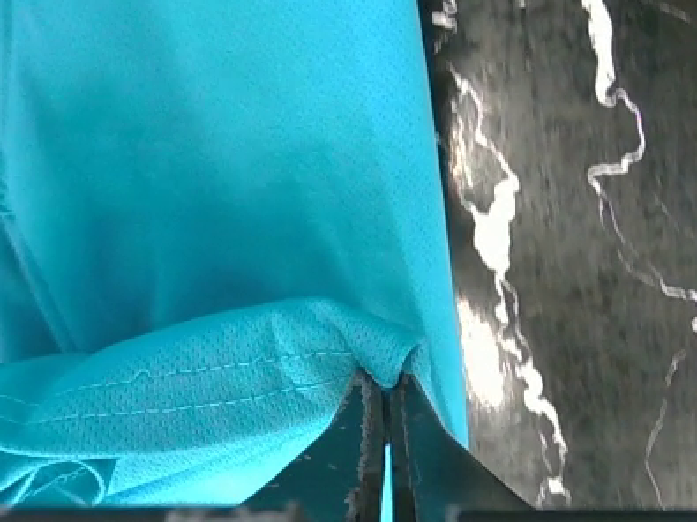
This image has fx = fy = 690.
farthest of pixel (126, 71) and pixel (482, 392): Pixel (482, 392).
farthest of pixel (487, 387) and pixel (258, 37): Pixel (487, 387).
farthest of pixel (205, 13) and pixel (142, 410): Pixel (205, 13).
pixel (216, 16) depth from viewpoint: 17.0cm.
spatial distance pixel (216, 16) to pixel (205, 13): 0.3cm.
